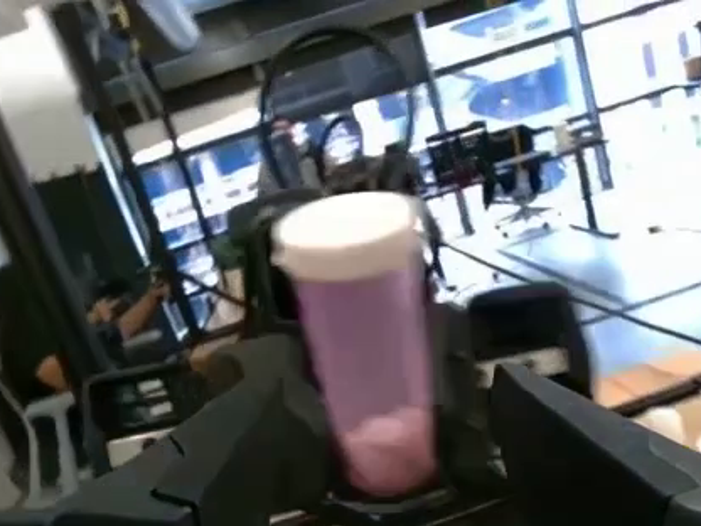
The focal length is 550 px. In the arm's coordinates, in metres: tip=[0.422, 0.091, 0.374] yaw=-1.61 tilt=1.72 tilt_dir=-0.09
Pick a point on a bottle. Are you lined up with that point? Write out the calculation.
Bottle: at (368, 344)
Spot straight below the gripper: (401, 393)
Gap right in the picture: about -0.003 m
Gap up in the picture: about -0.004 m
Picture right, in the arm's axes = (cos(yaw), sin(yaw)) = (cos(-1.61), sin(-1.61)) = (-0.039, -0.999)
Picture up, in the arm's axes = (-sin(yaw), cos(yaw)) = (0.999, -0.039)
Move = gap right * picture right + gap up * picture up = -0.003 * (-0.039, -0.999) + (-0.004) * (0.999, -0.039) = (-0.004, 0.003) m
New position = tip + move = (0.422, 0.091) + (-0.004, 0.003) = (0.418, 0.094) m
Distance to move = sqrt((-0.004)^2 + 0.003^2) = 0.005 m
Lined up (within 0.02 m)? 0.005 < 0.02, so yes
